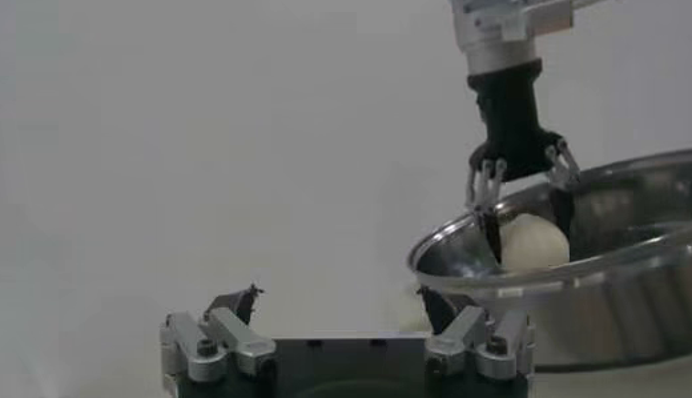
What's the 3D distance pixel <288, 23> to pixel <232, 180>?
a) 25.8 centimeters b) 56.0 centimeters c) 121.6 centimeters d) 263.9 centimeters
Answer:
a
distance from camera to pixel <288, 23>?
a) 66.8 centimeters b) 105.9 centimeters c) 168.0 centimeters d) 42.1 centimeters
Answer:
a
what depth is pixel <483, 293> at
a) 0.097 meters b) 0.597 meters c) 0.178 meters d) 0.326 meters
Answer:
d
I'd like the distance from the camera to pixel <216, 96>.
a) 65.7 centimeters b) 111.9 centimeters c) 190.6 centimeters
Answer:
a
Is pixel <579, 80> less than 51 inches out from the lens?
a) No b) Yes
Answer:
b
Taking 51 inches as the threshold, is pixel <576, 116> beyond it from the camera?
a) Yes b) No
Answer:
b
